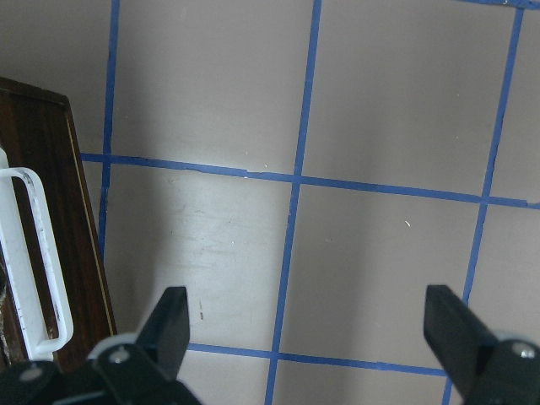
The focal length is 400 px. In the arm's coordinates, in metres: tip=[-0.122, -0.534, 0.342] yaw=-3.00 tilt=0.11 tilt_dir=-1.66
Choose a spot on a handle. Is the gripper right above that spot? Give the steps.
Handle: at (40, 346)
Where the gripper would land: (286, 204)
Error right in the image ≈ -0.218 m
Error up in the image ≈ -0.102 m
Image right, in the arm's axes = (cos(yaw), sin(yaw)) = (cos(-3.00), sin(-3.00)) = (-0.990, -0.141)
Image up, in the arm's axes = (-sin(yaw), cos(yaw)) = (0.141, -0.990)
Move = error right × image right + error up × image up = -0.218 × (-0.990, -0.141) + (-0.102) × (0.141, -0.990) = (0.201, 0.132) m
Goal = tip + move = (-0.122, -0.534) + (0.201, 0.132) = (0.079, -0.402) m
Distance to move = √(0.201² + 0.132²) = 0.240 m
Lined up (within 0.02 m)? 0.240 ≥ 0.02, so no
